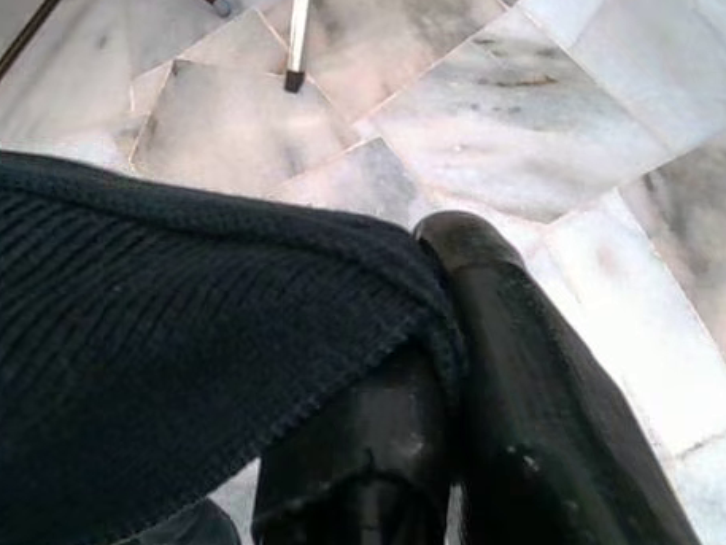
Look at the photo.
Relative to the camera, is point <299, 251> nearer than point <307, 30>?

yes

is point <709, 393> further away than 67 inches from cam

no

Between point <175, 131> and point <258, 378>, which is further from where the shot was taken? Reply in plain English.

Point <175, 131> is the more distant one.

